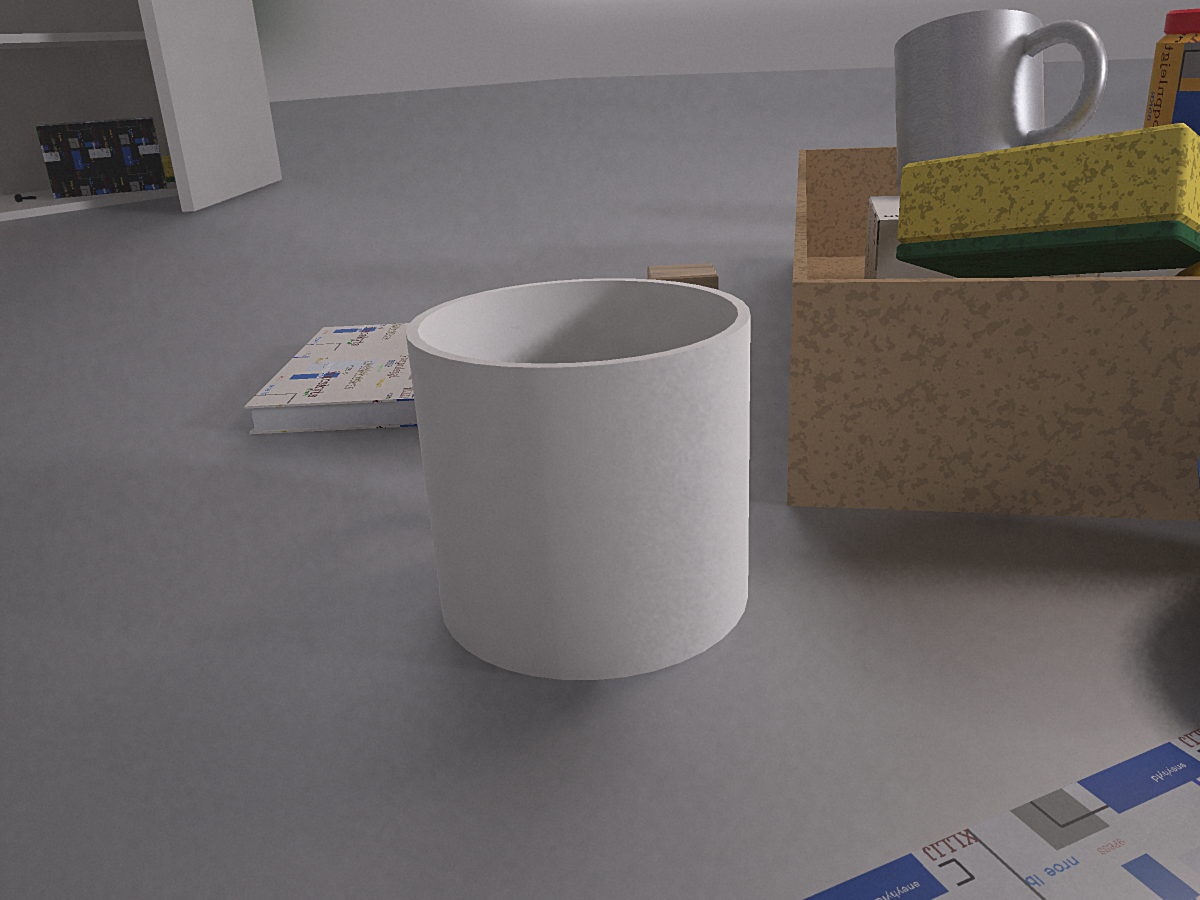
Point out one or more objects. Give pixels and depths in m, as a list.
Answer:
- mug (986, 84): 0.465 m

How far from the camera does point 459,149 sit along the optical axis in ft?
5.497

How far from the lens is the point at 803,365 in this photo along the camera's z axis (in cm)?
30.4

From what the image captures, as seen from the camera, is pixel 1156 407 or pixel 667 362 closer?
pixel 667 362

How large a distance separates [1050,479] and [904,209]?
12.7cm

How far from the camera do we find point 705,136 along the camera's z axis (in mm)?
1669

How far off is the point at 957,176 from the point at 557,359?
17.5 centimetres

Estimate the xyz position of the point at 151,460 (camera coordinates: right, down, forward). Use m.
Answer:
(-0.180, 0.004, 0.390)

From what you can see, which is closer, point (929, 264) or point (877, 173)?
point (929, 264)

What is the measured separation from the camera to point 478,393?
0.217 meters

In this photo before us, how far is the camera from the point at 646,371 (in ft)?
0.694

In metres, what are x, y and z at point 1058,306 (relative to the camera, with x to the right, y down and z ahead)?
(0.133, -0.042, 0.283)

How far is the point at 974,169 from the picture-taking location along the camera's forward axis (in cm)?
35.5

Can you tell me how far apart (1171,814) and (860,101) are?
2.427 m

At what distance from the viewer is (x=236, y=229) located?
0.952m

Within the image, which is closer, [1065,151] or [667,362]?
[667,362]

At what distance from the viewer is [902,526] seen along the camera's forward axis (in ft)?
1.002

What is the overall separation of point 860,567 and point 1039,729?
0.254 ft
